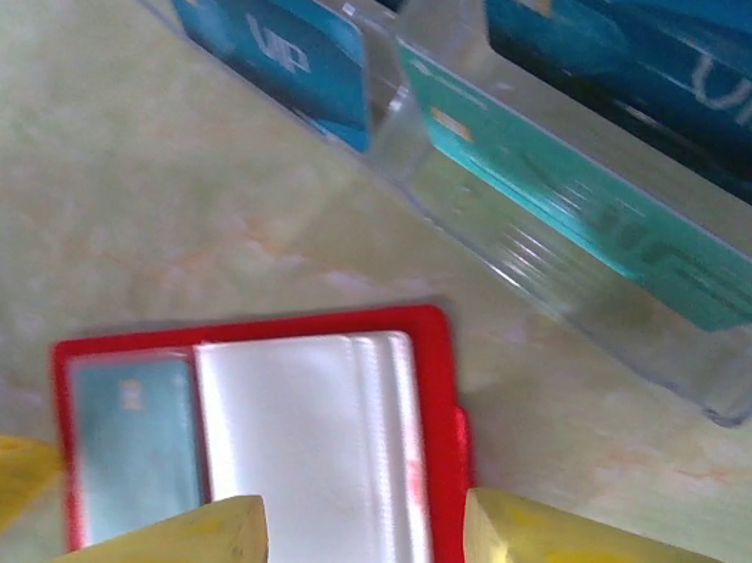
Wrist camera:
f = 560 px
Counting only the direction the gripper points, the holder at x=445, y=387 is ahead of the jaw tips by seven centimetres.
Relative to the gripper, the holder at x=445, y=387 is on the right.
